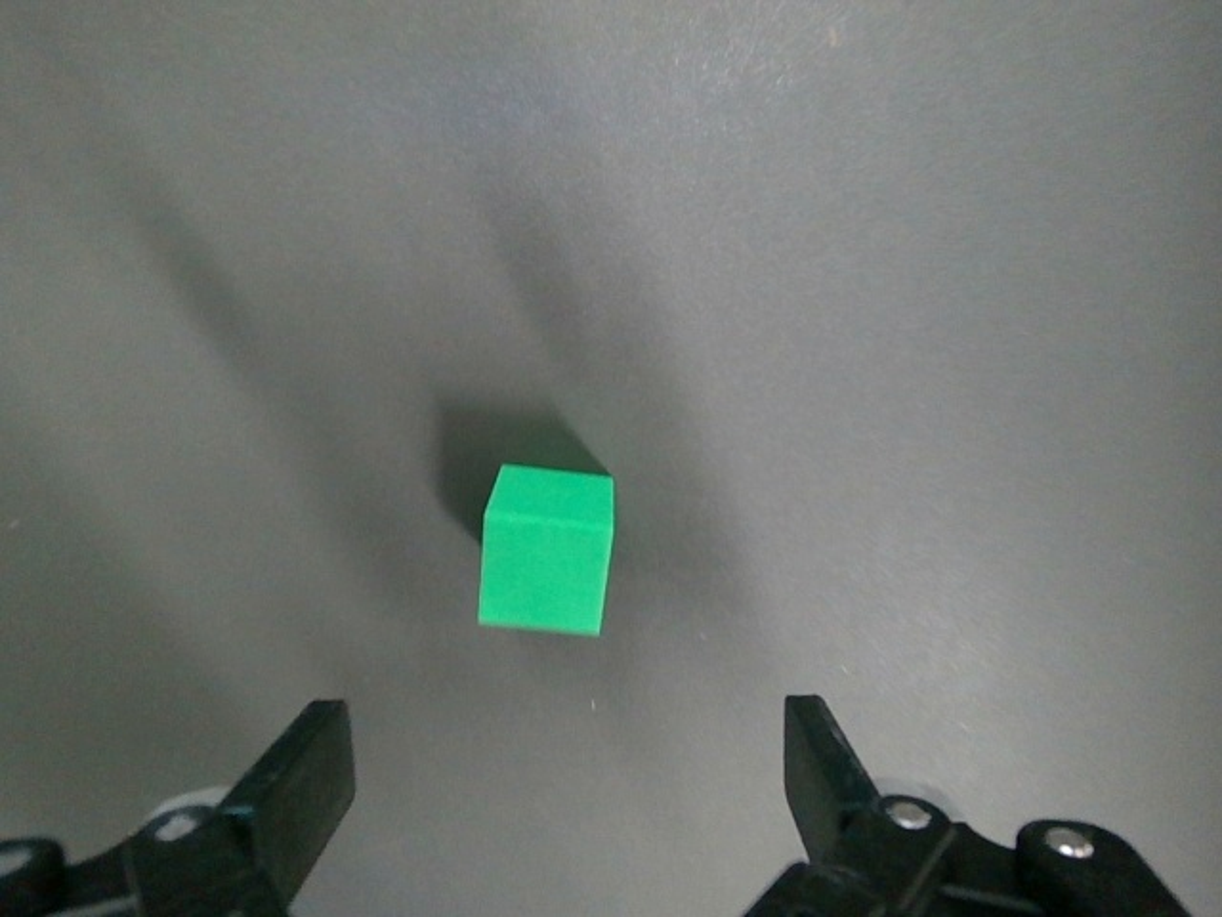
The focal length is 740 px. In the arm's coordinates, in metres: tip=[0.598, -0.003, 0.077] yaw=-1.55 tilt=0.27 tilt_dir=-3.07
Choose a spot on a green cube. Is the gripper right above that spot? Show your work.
Green cube: at (548, 547)
Where the gripper would land: (576, 627)
Offset right in the image ≈ -0.006 m
Offset up in the image ≈ 0.025 m
Image right, in the arm's axes = (cos(yaw), sin(yaw)) = (cos(-1.55), sin(-1.55)) = (0.021, -1.000)
Image up, in the arm's axes = (-sin(yaw), cos(yaw)) = (1.000, 0.021)
Move = offset right × image right + offset up × image up = -0.006 × (0.021, -1.000) + 0.025 × (1.000, 0.021) = (0.025, 0.007) m
New position = tip + move = (0.598, -0.003) + (0.025, 0.007) = (0.623, 0.004) m
Distance to move = √(0.025² + 0.007²) = 0.026 m
Lined up (within 0.02 m)? 0.026 ≥ 0.02, so no
